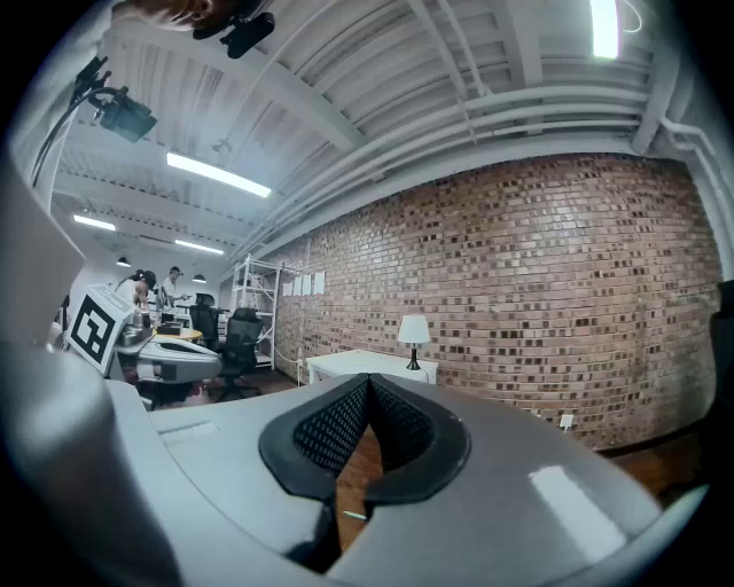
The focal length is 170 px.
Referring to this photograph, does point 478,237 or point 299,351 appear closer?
point 478,237

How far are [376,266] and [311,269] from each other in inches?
45.07

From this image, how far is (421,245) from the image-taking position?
4.799 ft

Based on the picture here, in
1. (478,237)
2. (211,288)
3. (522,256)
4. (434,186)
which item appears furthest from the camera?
(211,288)

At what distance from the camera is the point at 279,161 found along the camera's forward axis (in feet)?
6.074

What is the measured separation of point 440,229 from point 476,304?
2.239 feet

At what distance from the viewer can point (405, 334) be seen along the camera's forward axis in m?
1.081

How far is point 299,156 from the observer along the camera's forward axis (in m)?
1.818

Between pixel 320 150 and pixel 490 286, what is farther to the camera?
pixel 320 150

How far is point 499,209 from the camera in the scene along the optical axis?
109.1cm

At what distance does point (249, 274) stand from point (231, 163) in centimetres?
175.4

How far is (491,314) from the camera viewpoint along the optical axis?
1.059m

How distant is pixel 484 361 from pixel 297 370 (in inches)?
93.14

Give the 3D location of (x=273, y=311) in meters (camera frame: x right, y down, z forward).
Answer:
(-1.752, 0.414, 2.912)

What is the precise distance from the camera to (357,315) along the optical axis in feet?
5.837

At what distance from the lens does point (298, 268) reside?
2.639 metres

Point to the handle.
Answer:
(353, 514)

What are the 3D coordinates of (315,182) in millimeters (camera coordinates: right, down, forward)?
(-622, -1237, 1786)
